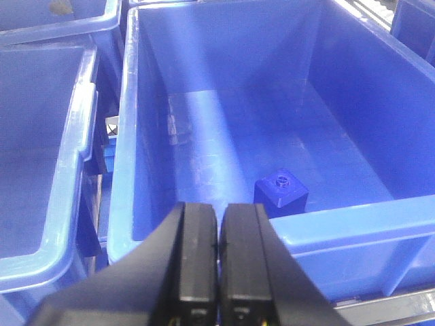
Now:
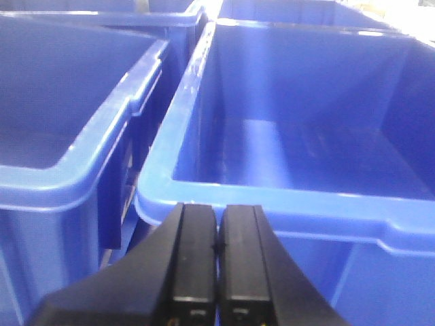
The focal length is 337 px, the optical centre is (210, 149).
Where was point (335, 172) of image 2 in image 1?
[271, 134]
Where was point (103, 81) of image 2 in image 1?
[42, 96]
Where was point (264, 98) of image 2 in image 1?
[200, 70]
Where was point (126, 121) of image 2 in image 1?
[81, 171]
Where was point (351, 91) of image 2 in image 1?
[277, 49]
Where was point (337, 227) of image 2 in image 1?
hidden
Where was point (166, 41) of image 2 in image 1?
[94, 51]
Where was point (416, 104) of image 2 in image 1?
[332, 58]
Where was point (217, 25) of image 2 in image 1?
[139, 10]
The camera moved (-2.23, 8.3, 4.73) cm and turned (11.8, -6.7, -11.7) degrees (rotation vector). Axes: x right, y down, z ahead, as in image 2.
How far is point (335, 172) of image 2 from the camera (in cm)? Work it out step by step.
Match in image 1: (271, 134)
Lens distortion: small
Corrected for the turn = (271, 134) rotated by (-11.8, 6.7, 11.7) degrees = (309, 222)
Parallax in y = 222 - 172 = 50 px
Pixels from centre = 222 - 149 = 73 px
Depth = (focal length * move down - pixels from centre * move ahead) / parallax = (337 * 8.3 - 73 * 4.73) / 50 = (2797.1 - 345.29) / 50 = 2451.81 / 50 = 49.0 cm
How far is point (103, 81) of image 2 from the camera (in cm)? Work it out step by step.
Match in image 1: (42, 96)
Lens distortion: small
Corrected for the turn = (42, 96) rotated by (-11.8, 6.7, 11.7) degrees = (98, 139)
Parallax in y = 139 - 81 = 58 px
Pixels from centre = 139 - 149 = -10 px
Depth = (focal length * move down - pixels from centre * move ahead) / parallax = (337 * 8.3 - (-10) * 4.73) / 58 = (2797.1 - (-47.3)) / 58 = 2844.4 / 58 = 49.0 cm
